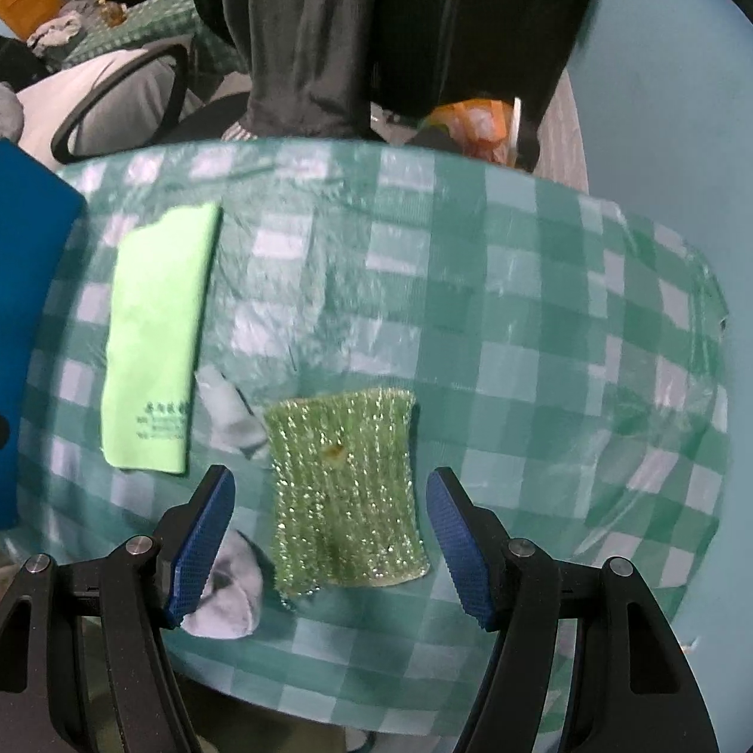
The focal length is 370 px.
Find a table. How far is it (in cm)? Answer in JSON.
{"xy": [553, 306], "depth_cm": 18.3}
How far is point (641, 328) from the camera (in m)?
0.171
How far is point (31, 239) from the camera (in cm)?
20.5
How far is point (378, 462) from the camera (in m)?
0.177
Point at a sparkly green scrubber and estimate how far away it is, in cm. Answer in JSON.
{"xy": [347, 485], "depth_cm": 17.7}
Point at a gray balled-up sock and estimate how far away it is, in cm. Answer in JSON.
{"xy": [231, 592], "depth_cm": 15.5}
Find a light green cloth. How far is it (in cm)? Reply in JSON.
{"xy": [156, 344], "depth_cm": 21.3}
